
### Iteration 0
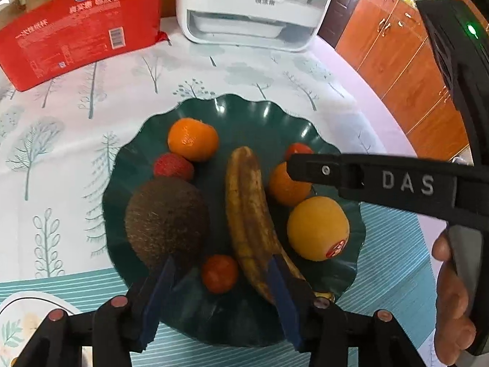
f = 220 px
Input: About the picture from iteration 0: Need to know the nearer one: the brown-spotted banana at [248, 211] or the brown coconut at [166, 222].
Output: The brown coconut.

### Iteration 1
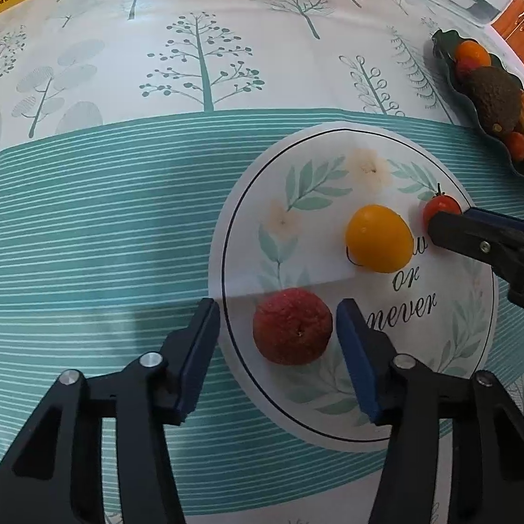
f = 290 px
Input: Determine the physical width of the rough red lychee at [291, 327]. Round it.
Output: 3 cm.

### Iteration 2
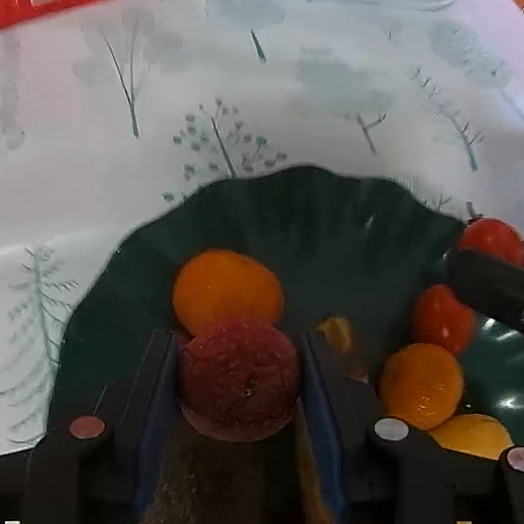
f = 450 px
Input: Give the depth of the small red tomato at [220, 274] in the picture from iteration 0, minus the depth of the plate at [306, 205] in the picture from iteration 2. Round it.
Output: -6 cm.
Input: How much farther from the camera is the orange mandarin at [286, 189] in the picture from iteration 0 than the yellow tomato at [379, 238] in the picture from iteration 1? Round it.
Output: 5 cm.
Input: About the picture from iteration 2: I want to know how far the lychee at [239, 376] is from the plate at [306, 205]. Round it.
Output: 13 cm.
